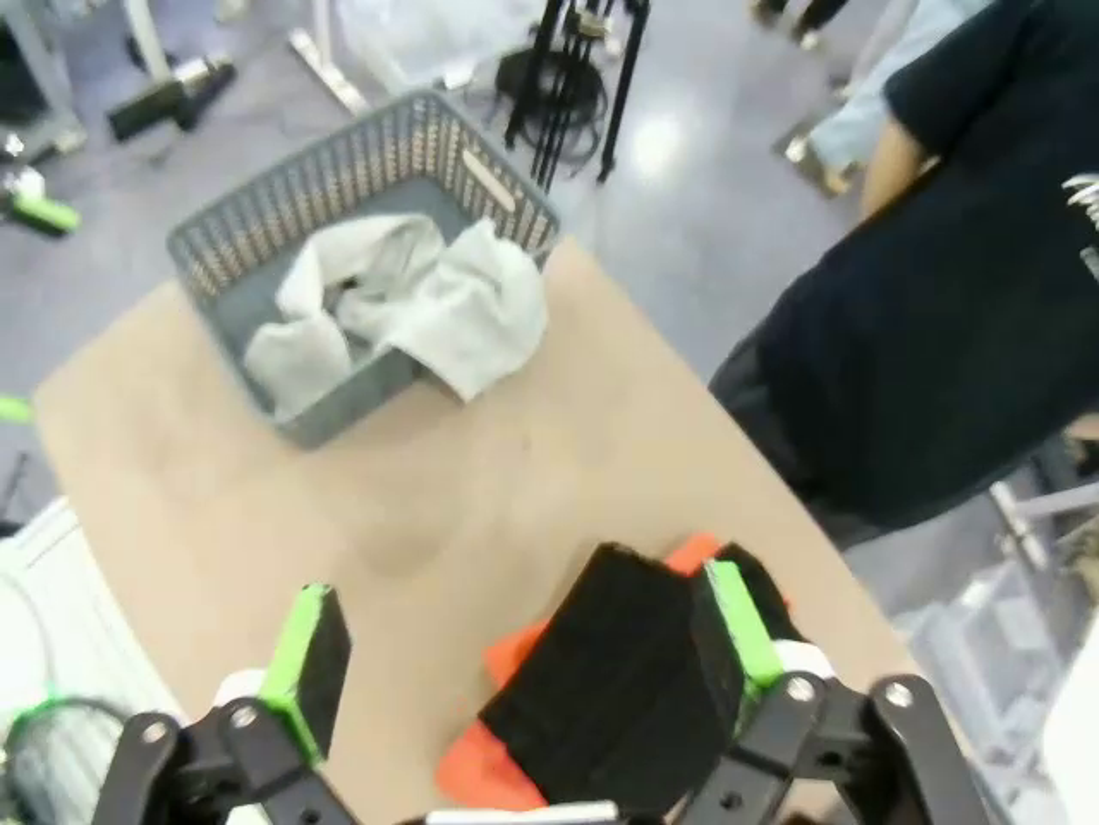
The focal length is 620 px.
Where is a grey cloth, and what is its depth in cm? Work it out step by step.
Position in the image: (459, 308)
Endpoints: (283, 321), (543, 297)
Size in the image = √((543 - 283)² + (321 - 297)²) = 261 px
Real size ≈ 21.4 cm
Depth = focal length × real size / size in the image = 620 × 21.4 / 261 = 50.8 cm
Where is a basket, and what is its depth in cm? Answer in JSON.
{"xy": [414, 155], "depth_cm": 61.3}
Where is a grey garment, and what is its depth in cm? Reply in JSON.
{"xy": [845, 138], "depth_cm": 172.1}
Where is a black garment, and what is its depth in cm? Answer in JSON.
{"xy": [933, 348], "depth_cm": 52.4}
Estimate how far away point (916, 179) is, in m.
0.532
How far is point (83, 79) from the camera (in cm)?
156.8
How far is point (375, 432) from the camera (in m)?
0.564
